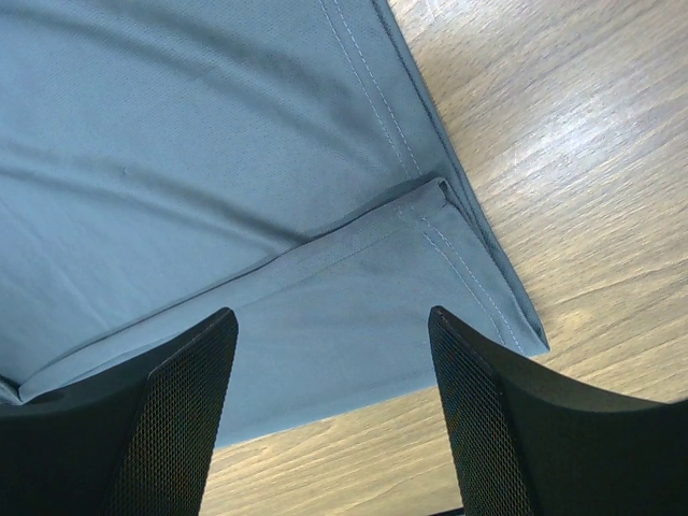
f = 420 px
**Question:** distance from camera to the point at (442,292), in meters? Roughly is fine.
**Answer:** 0.23 meters.

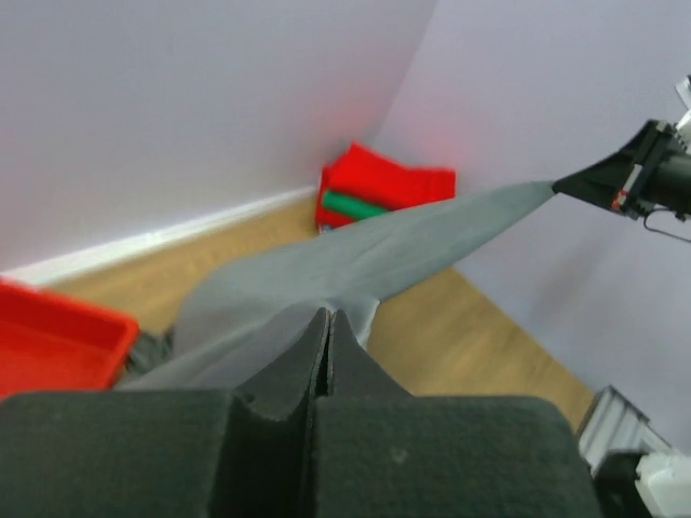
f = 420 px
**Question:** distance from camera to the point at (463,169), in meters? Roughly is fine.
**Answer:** 0.92 meters.

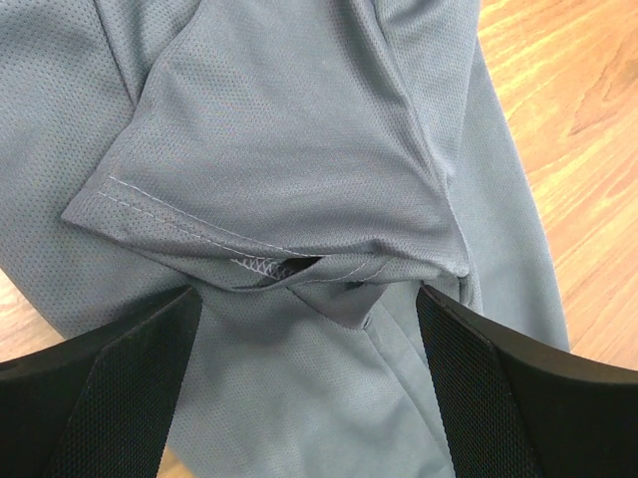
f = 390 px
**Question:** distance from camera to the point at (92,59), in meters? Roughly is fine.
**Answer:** 0.12 meters.

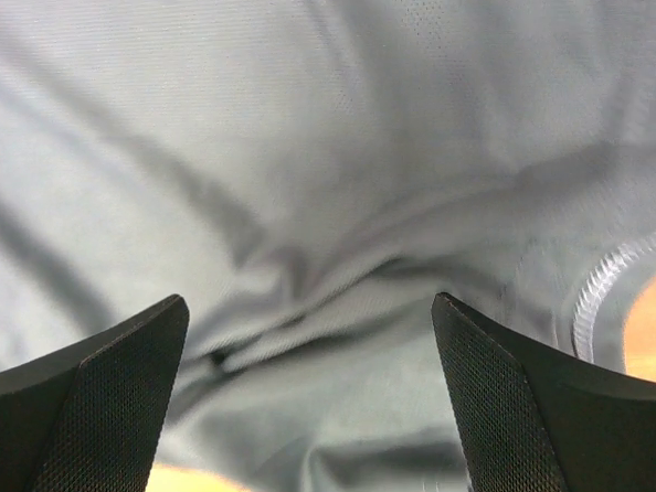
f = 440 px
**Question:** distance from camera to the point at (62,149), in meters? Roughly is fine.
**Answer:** 0.19 meters.

